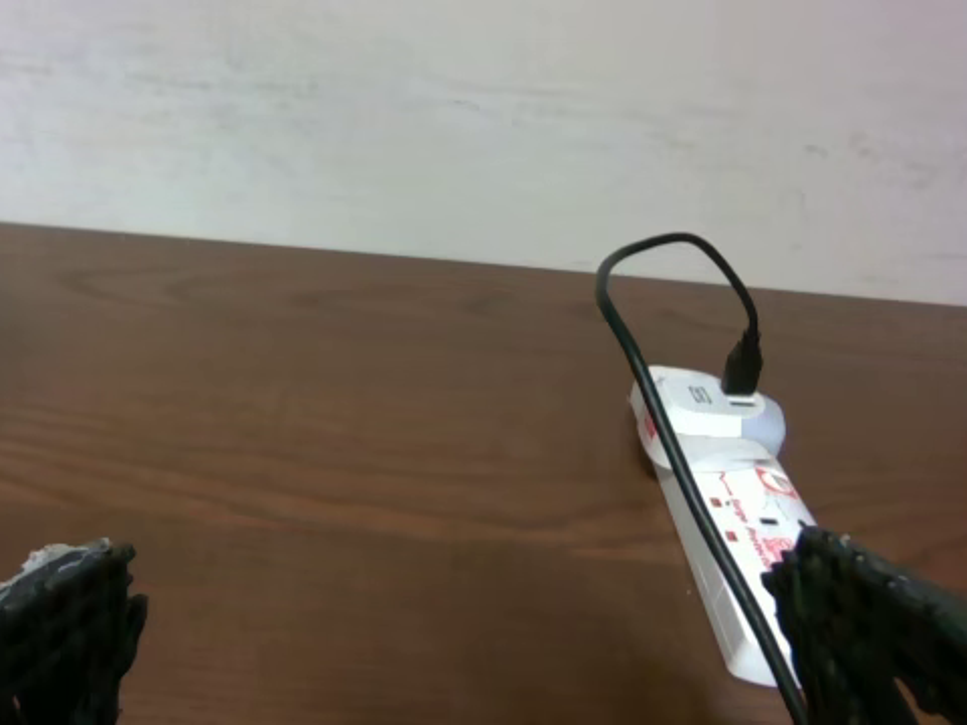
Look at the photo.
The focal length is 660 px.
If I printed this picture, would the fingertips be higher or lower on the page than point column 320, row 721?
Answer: higher
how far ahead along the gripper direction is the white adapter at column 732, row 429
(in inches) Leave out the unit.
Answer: 9.4
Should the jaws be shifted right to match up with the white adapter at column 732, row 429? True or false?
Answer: true
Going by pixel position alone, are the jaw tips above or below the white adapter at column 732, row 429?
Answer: below
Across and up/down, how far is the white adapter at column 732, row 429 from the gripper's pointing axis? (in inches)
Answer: right: 6.2 / down: 4.5
